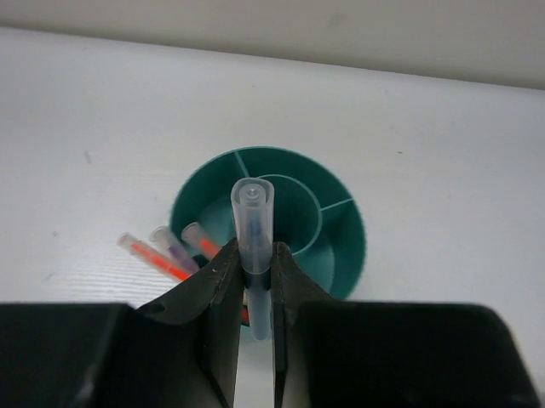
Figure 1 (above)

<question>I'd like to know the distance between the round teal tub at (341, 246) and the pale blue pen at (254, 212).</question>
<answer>distance from the round teal tub at (341, 246) to the pale blue pen at (254, 212) is roughly 20.4 centimetres</answer>
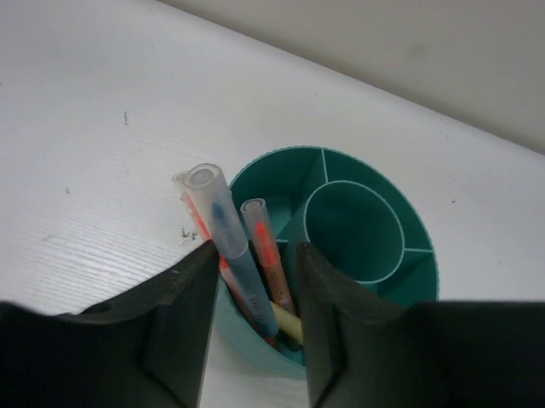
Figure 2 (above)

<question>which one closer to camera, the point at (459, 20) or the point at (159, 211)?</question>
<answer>The point at (459, 20) and the point at (159, 211) differ in depth, and the closer of them is the point at (159, 211).</answer>
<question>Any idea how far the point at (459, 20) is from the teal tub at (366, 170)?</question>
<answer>Going straight from the point at (459, 20) to the teal tub at (366, 170) covers 26.6 centimetres.</answer>
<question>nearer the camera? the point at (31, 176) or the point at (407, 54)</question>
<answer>Looking at the point at (31, 176) and the point at (407, 54), the camera sits closer to the point at (31, 176).</answer>
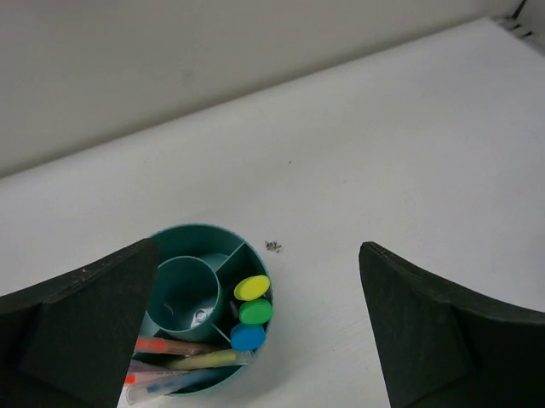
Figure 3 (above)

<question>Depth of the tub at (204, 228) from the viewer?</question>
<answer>From the viewpoint of this photo, the tub at (204, 228) is 32.5 centimetres away.</answer>
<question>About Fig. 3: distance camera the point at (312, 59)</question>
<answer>The point at (312, 59) appears at a camera distance of 55.4 centimetres.</answer>
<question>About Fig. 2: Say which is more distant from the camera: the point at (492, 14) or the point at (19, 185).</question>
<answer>Ranking the point at (492, 14) and the point at (19, 185) by depth, the farther comes out as the point at (492, 14).</answer>
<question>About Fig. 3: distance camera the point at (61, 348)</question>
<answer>From the lens, the point at (61, 348) is about 8.3 centimetres away.</answer>
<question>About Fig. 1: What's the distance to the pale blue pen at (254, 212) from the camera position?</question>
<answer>The camera is separated from the pale blue pen at (254, 212) by 10.6 centimetres.</answer>
